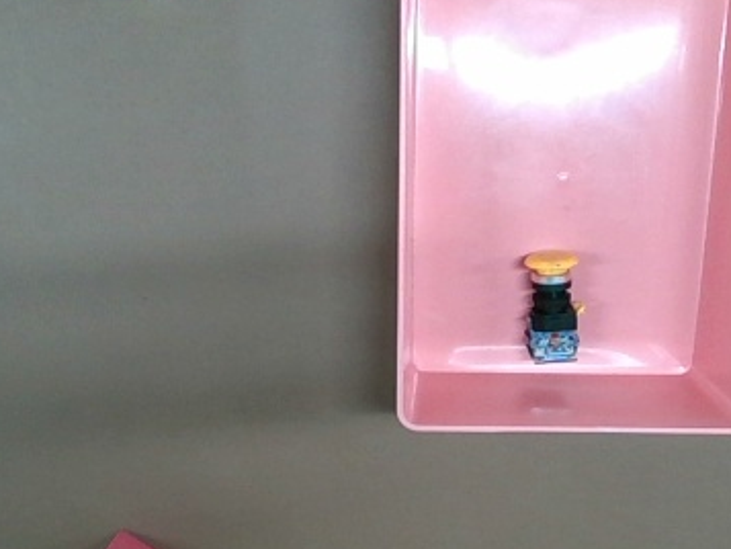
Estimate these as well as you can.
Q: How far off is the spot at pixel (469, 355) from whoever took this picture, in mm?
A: 616 mm.
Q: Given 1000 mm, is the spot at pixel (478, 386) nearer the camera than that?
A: Yep.
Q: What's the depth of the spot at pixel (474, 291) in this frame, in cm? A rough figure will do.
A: 61 cm.
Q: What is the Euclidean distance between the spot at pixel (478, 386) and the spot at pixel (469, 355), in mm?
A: 34 mm.
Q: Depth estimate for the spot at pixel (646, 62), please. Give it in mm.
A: 568 mm.
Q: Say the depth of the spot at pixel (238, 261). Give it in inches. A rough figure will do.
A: 24 in.
